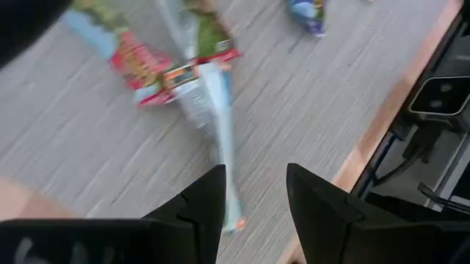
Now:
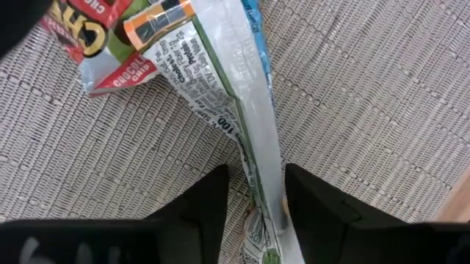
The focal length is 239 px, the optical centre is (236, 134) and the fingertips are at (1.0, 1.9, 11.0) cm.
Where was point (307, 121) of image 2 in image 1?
[253, 129]
